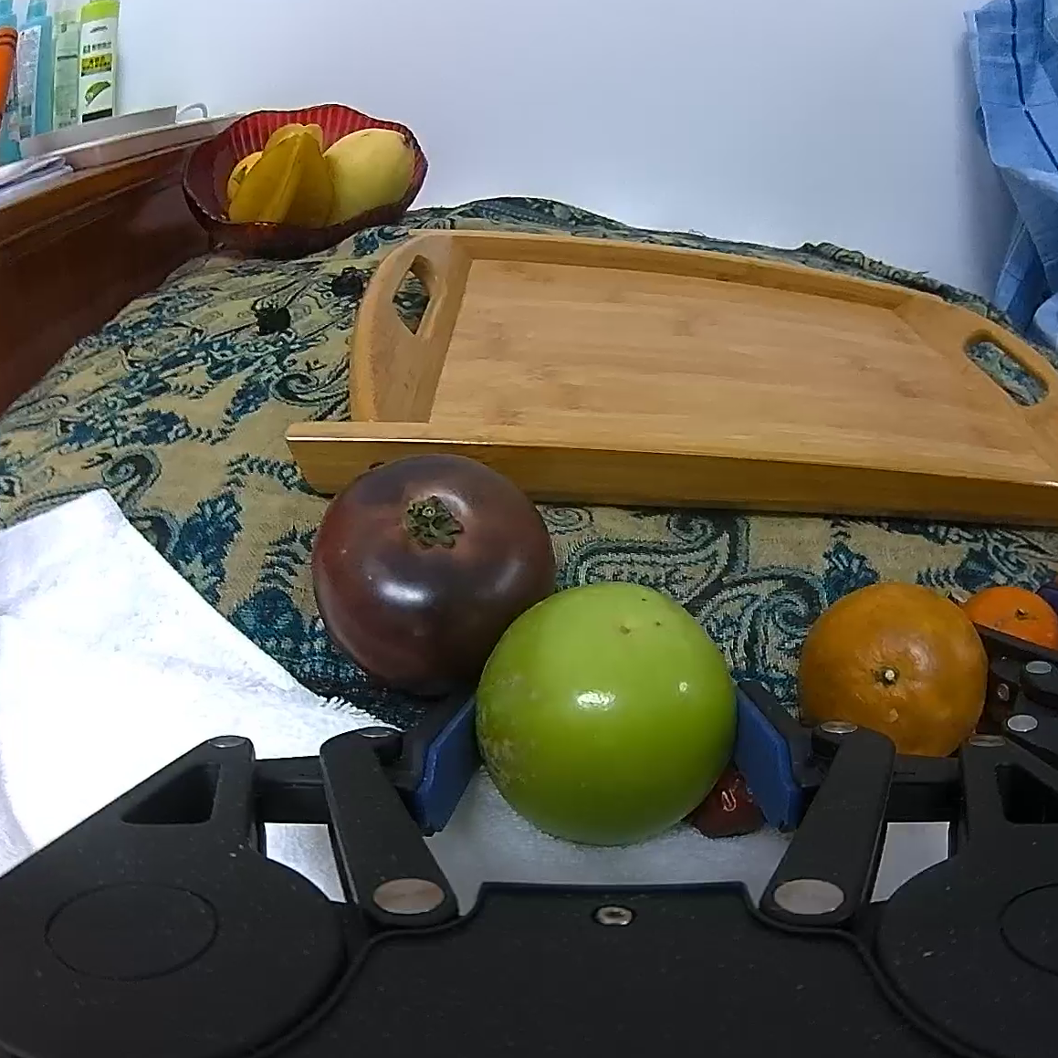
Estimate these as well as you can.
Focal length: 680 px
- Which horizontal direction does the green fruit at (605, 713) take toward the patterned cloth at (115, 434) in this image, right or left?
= left
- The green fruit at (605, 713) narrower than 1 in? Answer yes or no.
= No
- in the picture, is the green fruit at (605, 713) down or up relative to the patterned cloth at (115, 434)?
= down
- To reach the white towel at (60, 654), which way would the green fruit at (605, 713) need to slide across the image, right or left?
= left
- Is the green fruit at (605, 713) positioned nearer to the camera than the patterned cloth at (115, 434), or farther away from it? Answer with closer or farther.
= closer
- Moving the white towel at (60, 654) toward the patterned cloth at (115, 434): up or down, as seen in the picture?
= up
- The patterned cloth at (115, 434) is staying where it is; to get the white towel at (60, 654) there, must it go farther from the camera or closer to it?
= farther
